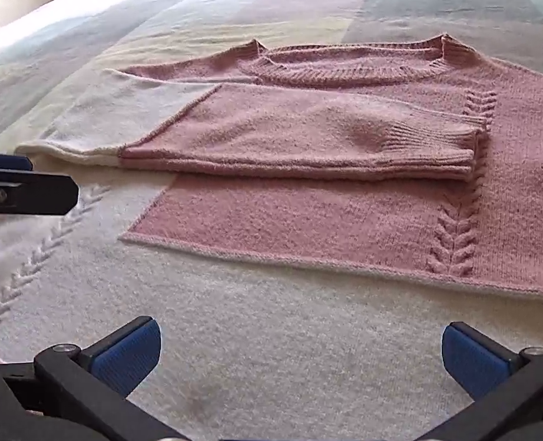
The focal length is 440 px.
Say whether the spot at 178,425 sits closer to the lens than the spot at 24,239 does. Return a boolean.
Answer:
True
How far back is the spot at 241,242 relative to the spot at 146,400, as seen by the camera, in inches?
Answer:
2.4 inches
Guess how far the spot at 453,244 is from the lens. Answer in inches.
Answer:
7.6 inches
I'm trying to figure out if the spot at 119,287 or the spot at 468,2 is closer to the camera. Which?
Answer:
The spot at 119,287
